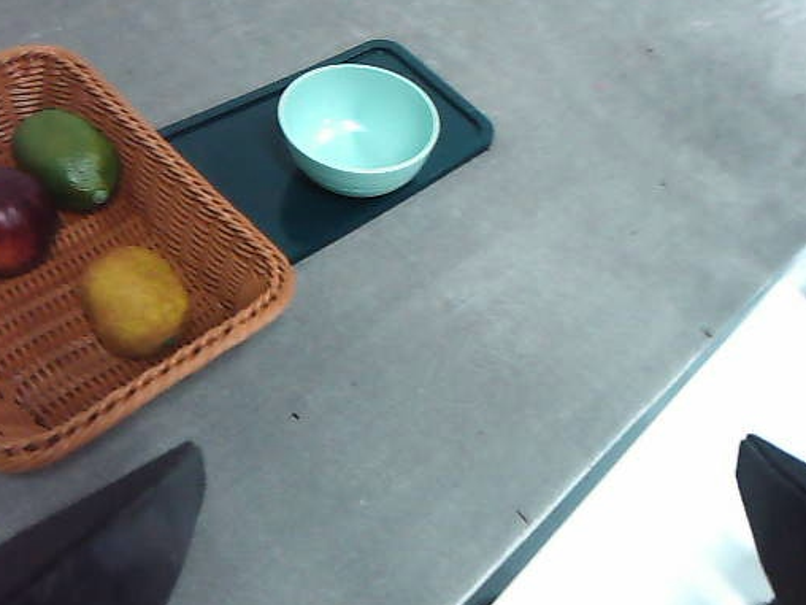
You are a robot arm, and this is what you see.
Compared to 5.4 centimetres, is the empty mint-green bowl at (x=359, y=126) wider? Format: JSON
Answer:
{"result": true}
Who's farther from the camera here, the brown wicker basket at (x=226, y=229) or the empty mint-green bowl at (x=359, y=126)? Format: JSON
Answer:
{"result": "empty mint-green bowl"}
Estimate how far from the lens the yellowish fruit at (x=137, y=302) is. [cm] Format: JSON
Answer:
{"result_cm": 42.6}
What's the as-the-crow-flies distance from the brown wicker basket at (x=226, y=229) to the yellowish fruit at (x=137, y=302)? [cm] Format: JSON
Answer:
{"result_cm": 7.1}
